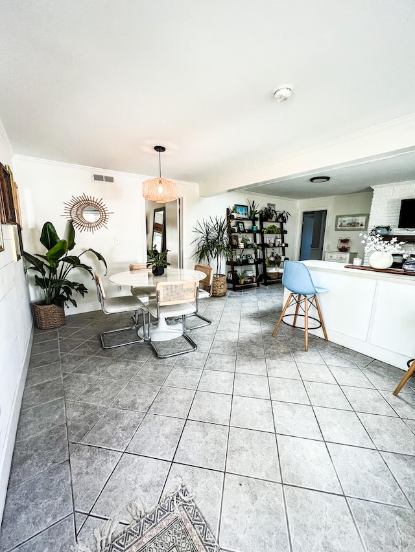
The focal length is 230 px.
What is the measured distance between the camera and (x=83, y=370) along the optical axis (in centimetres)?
213

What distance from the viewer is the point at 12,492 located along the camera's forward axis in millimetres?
1129

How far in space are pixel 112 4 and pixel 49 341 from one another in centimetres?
299

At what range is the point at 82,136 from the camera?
7.75ft

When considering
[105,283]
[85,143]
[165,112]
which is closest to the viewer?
[165,112]

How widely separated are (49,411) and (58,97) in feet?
7.57

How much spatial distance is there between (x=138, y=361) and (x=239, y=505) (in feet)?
4.91

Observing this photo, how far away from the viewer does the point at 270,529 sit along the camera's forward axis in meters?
1.00

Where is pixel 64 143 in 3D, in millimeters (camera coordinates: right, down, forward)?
(-1598, -1485, 2541)

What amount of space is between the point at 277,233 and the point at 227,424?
17.4 ft

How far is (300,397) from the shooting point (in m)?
1.81

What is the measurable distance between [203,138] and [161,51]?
1146 millimetres

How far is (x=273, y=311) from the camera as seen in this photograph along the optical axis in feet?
12.4

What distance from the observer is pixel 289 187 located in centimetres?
481

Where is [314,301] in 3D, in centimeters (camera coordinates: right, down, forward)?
(135, 32, 286)

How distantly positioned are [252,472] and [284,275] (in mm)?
2012

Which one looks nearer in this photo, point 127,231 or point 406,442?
point 406,442

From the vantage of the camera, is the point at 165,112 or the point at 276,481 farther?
the point at 165,112

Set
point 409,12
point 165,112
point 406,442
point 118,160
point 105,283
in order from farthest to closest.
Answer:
point 105,283 → point 118,160 → point 165,112 → point 406,442 → point 409,12

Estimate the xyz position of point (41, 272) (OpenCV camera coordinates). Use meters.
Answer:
(-2.17, -0.04, 2.98)

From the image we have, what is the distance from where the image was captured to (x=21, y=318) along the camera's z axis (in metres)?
2.26

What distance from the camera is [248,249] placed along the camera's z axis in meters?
5.59

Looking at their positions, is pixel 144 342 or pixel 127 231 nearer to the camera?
pixel 144 342
